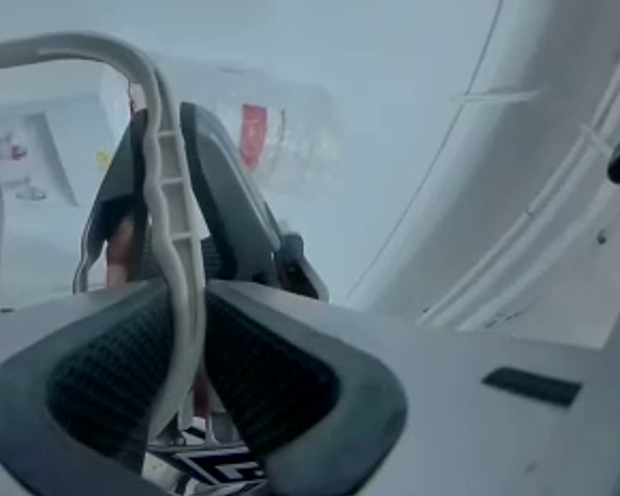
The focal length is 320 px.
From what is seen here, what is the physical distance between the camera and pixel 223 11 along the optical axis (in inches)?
22.14

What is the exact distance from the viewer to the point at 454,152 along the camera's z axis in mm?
1442

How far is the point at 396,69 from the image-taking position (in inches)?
36.57

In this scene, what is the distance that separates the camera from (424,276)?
2.348m

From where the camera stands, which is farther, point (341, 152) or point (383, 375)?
point (341, 152)

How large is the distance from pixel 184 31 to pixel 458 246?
6.191ft

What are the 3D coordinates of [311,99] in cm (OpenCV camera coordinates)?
(1.8, -32.1, 68.7)

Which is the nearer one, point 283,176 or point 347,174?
point 283,176

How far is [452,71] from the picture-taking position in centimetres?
105.5

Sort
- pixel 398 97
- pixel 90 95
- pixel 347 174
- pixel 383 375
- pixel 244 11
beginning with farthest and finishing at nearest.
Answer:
pixel 347 174 > pixel 398 97 > pixel 244 11 > pixel 90 95 > pixel 383 375

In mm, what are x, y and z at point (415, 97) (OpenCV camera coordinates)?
(384, -473, 1065)

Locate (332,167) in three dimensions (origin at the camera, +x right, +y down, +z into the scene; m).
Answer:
(0.056, -0.177, 0.752)

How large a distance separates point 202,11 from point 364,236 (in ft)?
4.203

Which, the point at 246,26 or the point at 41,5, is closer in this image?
the point at 41,5

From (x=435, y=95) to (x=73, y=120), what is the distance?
3.752ft

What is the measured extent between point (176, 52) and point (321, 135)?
1.258ft

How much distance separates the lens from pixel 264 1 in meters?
0.585

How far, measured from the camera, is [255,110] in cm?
60.1

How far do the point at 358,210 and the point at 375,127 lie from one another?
0.429 meters

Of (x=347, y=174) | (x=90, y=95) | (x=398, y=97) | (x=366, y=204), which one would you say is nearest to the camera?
(x=90, y=95)

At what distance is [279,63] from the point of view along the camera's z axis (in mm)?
735

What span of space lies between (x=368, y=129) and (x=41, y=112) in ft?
3.202

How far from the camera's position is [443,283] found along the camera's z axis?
86.32 inches
